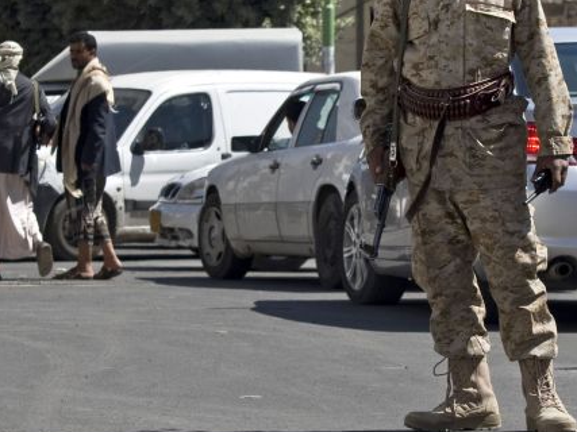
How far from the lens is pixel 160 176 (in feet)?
65.8

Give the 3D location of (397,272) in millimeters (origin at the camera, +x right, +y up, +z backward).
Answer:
(667, -342, -12814)

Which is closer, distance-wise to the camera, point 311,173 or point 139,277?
point 311,173

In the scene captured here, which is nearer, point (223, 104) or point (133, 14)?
point (223, 104)

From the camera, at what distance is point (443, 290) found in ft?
24.4

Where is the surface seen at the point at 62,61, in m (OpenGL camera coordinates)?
(-2.81, 1.93, -26.27)

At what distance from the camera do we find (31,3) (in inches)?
1846

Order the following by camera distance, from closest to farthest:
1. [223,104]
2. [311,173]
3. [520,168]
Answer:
1. [520,168]
2. [311,173]
3. [223,104]

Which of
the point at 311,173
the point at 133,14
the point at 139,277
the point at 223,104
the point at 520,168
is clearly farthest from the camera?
the point at 133,14

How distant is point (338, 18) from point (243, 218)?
32195 mm

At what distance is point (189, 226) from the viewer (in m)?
17.3

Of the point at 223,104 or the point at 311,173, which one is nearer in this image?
the point at 311,173

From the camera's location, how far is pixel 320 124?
1477 centimetres

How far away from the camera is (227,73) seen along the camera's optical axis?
20712 mm

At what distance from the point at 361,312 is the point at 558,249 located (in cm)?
188

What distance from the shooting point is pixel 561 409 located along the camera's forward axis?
735 centimetres

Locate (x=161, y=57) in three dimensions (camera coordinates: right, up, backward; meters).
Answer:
(-1.56, 1.95, -25.87)

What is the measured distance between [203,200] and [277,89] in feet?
12.5

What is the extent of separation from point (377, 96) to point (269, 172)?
776 cm

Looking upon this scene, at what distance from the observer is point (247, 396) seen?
8.65m

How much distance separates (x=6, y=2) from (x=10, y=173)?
1262 inches

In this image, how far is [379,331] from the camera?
1156cm

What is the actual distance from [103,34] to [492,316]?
14226mm
